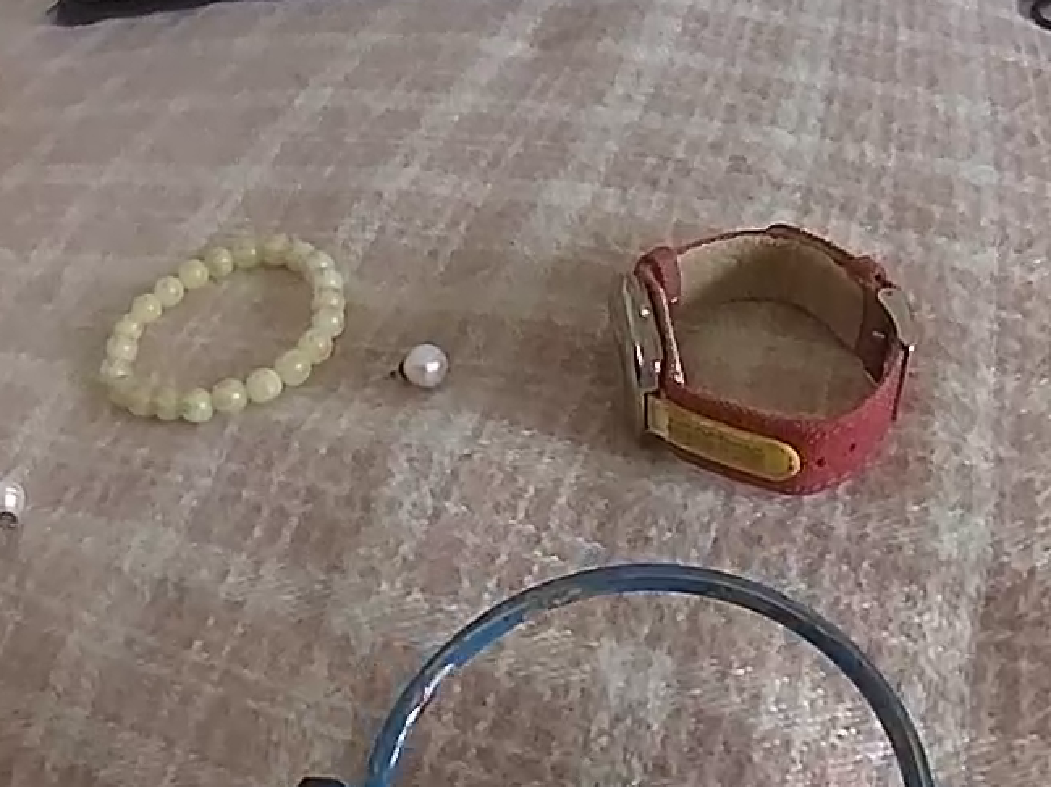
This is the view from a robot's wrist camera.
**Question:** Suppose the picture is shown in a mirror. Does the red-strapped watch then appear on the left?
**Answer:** yes

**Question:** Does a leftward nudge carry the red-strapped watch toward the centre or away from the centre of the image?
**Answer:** toward the centre

